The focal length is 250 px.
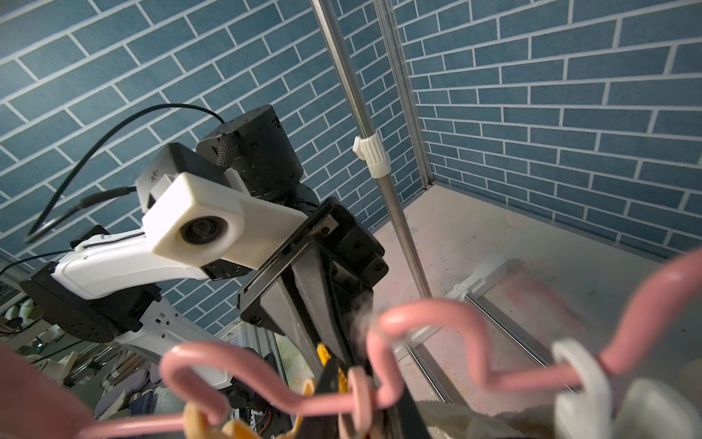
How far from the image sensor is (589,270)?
1.599 ft

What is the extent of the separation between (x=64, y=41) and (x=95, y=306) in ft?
1.497

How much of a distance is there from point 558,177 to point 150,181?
0.700 m

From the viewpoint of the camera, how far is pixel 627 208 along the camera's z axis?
469 mm

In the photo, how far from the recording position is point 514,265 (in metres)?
0.556

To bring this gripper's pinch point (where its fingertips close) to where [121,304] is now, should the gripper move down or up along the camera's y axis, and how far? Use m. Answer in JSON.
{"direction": "down", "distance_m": 0.044}

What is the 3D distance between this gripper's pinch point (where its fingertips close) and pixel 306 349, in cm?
4.9

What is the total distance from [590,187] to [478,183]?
11.08 inches

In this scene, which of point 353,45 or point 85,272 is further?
point 353,45

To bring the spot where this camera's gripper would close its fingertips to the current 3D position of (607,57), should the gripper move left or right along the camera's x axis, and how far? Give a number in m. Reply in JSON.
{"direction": "right", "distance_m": 0.385}

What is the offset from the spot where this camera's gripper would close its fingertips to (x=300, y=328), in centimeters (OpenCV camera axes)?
(-3.1, 0.3, 4.4)

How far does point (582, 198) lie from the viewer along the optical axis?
526mm

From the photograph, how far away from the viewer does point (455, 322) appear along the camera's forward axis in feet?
0.220

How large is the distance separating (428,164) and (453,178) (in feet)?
0.360

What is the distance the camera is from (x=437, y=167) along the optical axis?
887 mm

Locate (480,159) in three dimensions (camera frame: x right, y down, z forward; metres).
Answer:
(0.357, -0.178, 0.697)

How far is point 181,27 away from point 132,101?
0.170 m

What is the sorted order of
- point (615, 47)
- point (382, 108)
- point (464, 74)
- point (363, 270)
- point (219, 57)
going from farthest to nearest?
point (382, 108) → point (464, 74) → point (219, 57) → point (615, 47) → point (363, 270)

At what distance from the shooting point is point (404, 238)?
15.25 inches

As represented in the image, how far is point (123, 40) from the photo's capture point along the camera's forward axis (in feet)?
1.527

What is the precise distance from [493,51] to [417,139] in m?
0.357

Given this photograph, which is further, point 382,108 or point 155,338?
point 382,108

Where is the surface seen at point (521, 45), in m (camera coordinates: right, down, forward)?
(0.313, -0.317, 0.460)

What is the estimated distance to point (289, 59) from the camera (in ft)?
1.986

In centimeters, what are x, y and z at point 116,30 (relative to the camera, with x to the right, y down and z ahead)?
(-44.2, -34.0, 45.6)

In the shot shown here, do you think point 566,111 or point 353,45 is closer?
point 566,111

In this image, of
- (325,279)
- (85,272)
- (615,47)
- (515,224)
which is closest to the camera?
(325,279)
